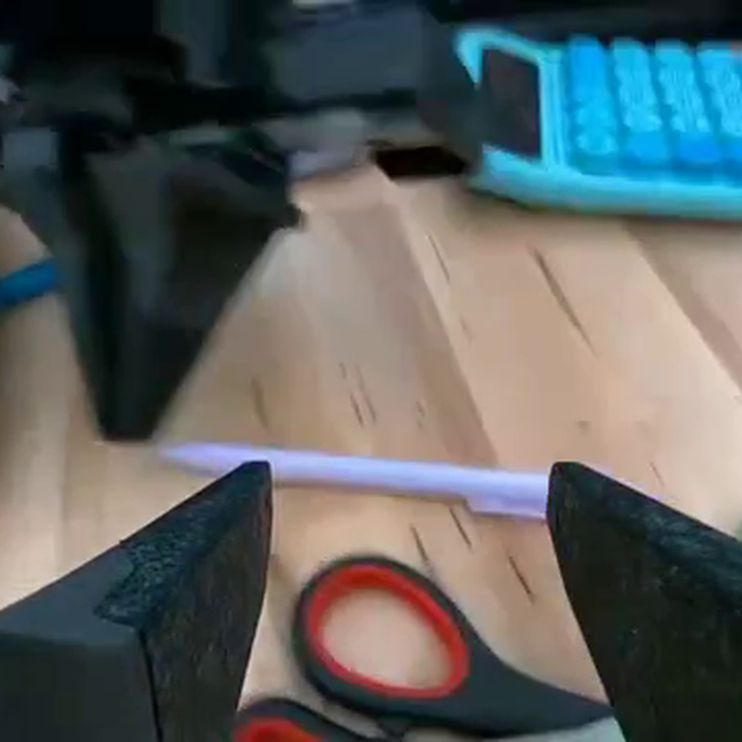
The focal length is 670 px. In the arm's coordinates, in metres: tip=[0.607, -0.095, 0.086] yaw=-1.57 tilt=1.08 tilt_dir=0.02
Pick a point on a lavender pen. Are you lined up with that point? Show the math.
Lavender pen: at (355, 475)
Going straight down, the gripper lands at: (408, 662)
Gap right in the picture ≈ -0.014 m
Gap up in the picture ≈ 0.055 m
Picture right, in the arm's axes = (cos(yaw), sin(yaw)) = (cos(-1.57), sin(-1.57)) = (0.001, -1.000)
Picture up, in the arm's axes = (-sin(yaw), cos(yaw)) = (1.000, 0.001)
Move = gap right * picture right + gap up * picture up = -0.014 * (0.001, -1.000) + 0.055 * (1.000, 0.001) = (0.055, 0.014) m
New position = tip + move = (0.607, -0.095) + (0.055, 0.014) = (0.662, -0.081) m
Distance to move = sqrt(0.055^2 + 0.014^2) = 0.057 m
Lined up (within 0.02 m)? 0.057 >= 0.02, so no
